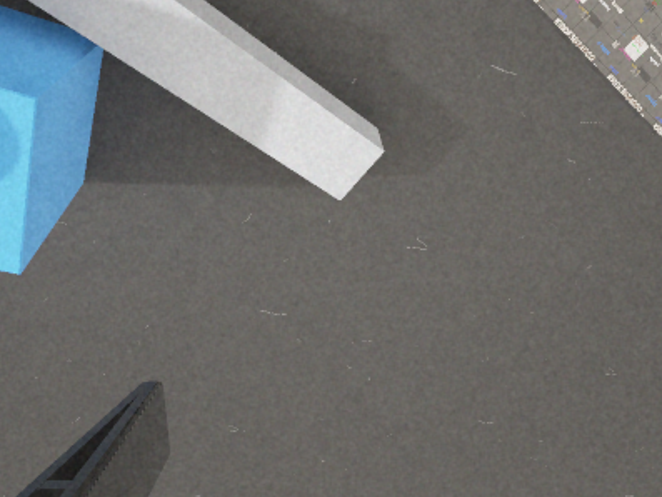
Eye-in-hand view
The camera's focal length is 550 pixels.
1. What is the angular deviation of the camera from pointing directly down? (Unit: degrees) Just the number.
36
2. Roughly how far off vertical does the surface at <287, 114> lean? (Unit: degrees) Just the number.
90
